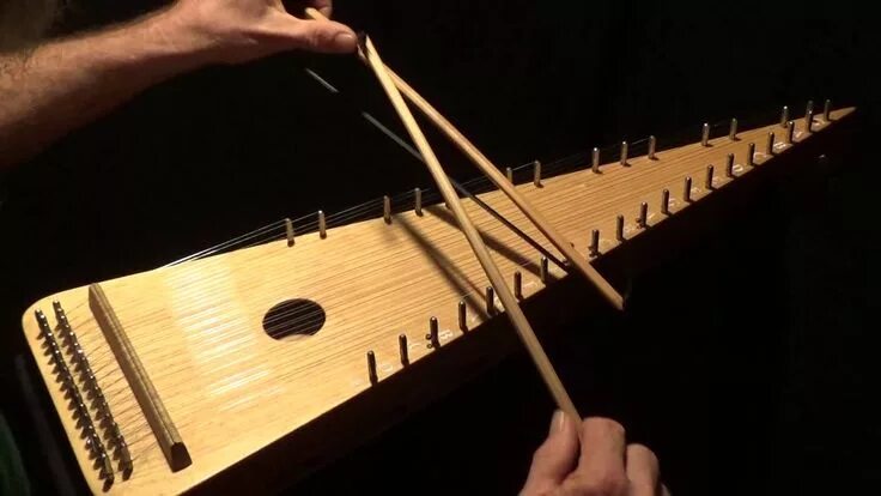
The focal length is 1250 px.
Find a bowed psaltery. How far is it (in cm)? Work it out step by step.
Position in the image: (370, 304)
Endpoints: (65, 418), (849, 113)
Apparent span = sqrt((849 - 65)^2 + (418 - 113)^2) = 841 px
Physical span: about 64.0 cm
Distance = focal length * physical span / apparent span = 1250 * 64.0 / 841 = 95.1 cm
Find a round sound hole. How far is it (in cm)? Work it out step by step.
Position in the image: (293, 319)
Endpoints: (263, 324), (324, 314)
Apparent span = sqrt((324 - 263)^2 + (324 - 314)^2) = 62 px
Physical span: about 4.7 cm
Distance = focal length * physical span / apparent span = 1250 * 4.7 / 62 = 94.8 cm
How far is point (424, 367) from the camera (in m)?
0.92
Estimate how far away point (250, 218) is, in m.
1.33
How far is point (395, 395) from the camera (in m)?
0.92
